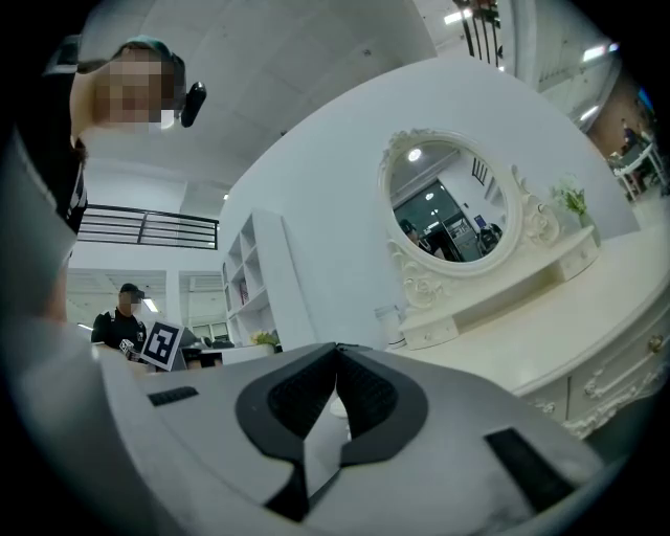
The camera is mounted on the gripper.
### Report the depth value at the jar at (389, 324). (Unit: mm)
I'd say 594 mm.

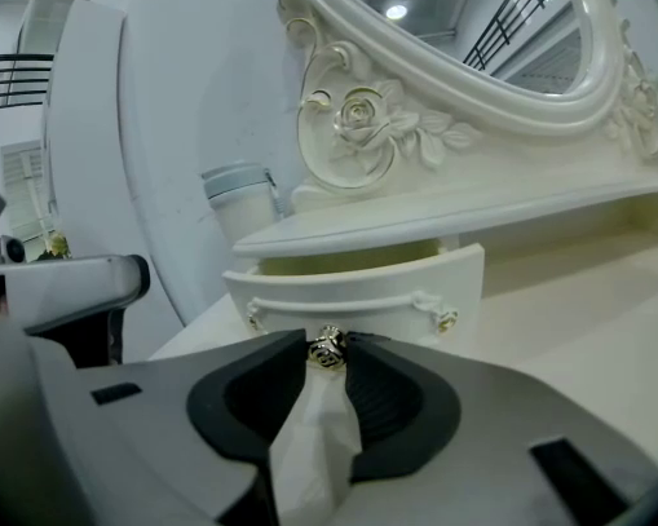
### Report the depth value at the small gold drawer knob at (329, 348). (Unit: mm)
I'd say 107 mm.

